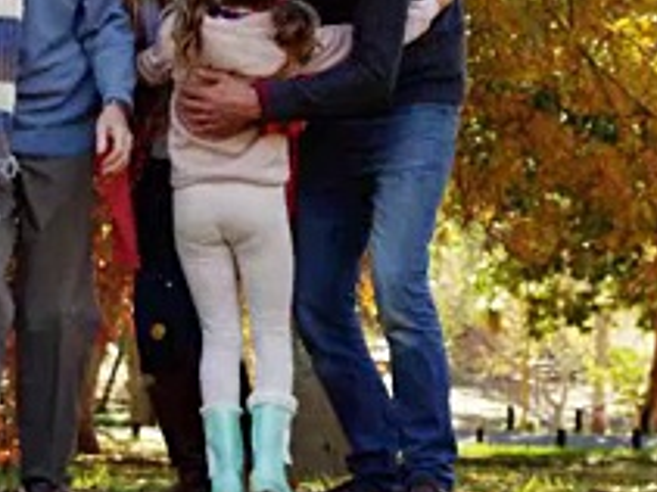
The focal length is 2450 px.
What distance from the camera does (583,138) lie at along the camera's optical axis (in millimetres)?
17198

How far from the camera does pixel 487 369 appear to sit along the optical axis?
67548 millimetres

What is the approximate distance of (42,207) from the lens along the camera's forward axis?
7.12m

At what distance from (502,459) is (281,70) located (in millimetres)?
20401

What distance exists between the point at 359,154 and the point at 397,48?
0.45m

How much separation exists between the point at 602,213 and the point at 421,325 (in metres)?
11.4

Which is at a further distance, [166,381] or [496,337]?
[496,337]

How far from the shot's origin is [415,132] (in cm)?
698

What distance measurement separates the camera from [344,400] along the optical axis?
23.3 feet

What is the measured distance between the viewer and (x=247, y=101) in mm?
6699

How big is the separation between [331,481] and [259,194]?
480 centimetres

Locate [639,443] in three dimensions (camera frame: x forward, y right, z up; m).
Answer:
(34.03, 4.27, -2.71)

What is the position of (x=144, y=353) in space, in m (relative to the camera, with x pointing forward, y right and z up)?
(7.23, -0.54, -0.32)

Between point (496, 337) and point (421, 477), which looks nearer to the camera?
point (421, 477)

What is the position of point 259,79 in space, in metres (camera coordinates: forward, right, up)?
(6.78, -0.19, 0.46)

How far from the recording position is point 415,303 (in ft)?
22.9

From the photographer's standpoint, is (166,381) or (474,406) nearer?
(166,381)

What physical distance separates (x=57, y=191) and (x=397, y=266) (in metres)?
1.03

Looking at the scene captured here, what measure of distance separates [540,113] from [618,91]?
622mm

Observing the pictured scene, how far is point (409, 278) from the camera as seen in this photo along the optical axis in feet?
22.8

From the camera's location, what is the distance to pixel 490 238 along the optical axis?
22841 mm
